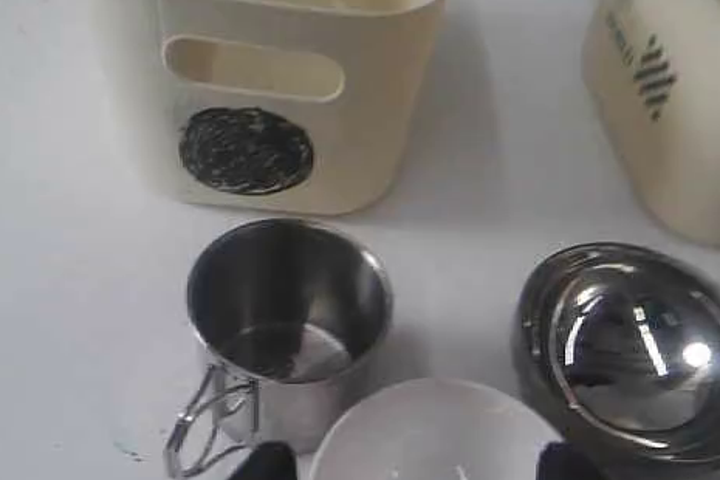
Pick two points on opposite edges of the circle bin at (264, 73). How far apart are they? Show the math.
True size ~ 14.4 cm
Opposite edges: (110, 85), (418, 85)
Apparent size = 418 - 110 = 308 px
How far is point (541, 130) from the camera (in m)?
0.522
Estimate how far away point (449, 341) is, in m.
0.397
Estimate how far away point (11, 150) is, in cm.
42.7
